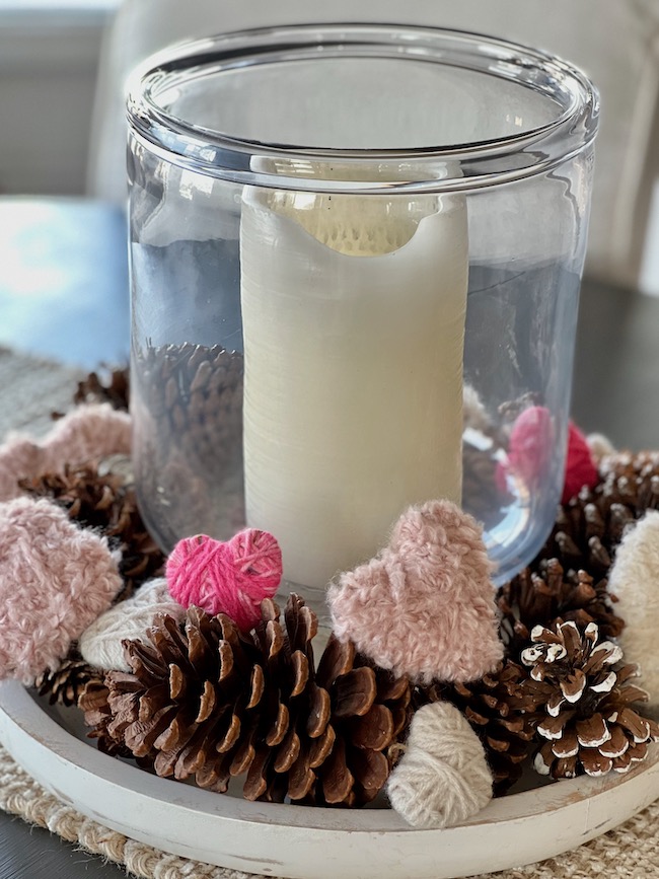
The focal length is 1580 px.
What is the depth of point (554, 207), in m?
0.594
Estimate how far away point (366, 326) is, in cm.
53.5
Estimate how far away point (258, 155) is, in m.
0.530
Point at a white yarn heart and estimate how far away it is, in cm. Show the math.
Pixel: (440, 770)
Opposite edges: (434, 826), (448, 703)
Size in the image = sqrt((448 - 434)**2 + (826 - 703)**2) = 124 px
Actual size ~ 4.1 cm
Distance = focal length * actual size / size in the image = 1580 * 4.1 / 124 = 52.2 cm
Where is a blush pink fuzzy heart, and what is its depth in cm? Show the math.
Pixel: (424, 598)
Opposite edges: (412, 677), (438, 501)
Size in the image = sqrt((438 - 412)**2 + (677 - 501)**2) = 178 px
Actual size ~ 5.9 cm
Distance = focal length * actual size / size in the image = 1580 * 5.9 / 178 = 52.4 cm
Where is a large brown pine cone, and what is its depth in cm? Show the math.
Pixel: (257, 708)
Opposite edges: (107, 683), (399, 732)
Size in the image = sqrt((399 - 107)**2 + (732 - 683)**2) = 296 px
Actual size ~ 9.7 cm
Distance = focal length * actual size / size in the image = 1580 * 9.7 / 296 = 51.8 cm
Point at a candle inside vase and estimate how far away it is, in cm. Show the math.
Pixel: (350, 367)
Opposite edges: (322, 586), (362, 197)
Size in the image = sqrt((362 - 322)**2 + (586 - 197)**2) = 391 px
Actual size ~ 13.5 cm
Distance = focal length * actual size / size in the image = 1580 * 13.5 / 391 = 54.6 cm
